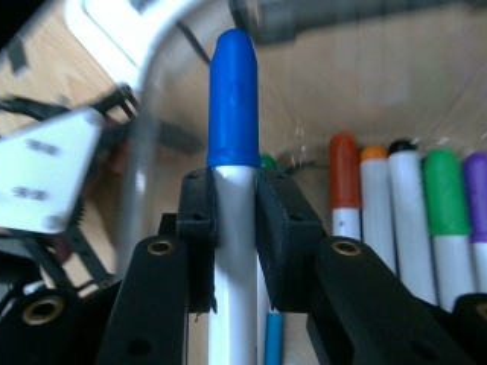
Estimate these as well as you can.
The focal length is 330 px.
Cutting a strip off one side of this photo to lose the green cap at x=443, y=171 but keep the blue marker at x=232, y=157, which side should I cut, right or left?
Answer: right
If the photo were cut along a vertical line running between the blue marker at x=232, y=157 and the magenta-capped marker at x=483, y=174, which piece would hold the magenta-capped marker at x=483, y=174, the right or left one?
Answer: right
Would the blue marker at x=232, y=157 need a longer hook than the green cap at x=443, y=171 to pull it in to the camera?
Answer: no
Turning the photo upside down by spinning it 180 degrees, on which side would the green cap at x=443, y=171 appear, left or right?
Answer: left
